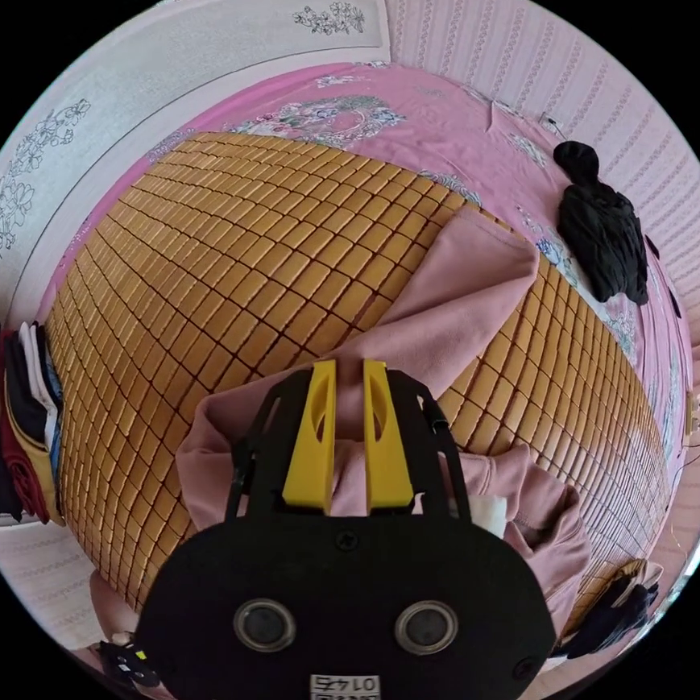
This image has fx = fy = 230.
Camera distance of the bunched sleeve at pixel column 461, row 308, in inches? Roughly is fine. 7 in
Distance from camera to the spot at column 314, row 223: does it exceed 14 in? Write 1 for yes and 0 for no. 0
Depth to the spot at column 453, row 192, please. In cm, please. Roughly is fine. 26 cm
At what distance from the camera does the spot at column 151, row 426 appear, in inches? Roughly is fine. 7 in
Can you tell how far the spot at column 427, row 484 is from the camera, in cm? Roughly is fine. 6 cm
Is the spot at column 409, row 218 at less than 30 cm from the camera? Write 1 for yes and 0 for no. 1
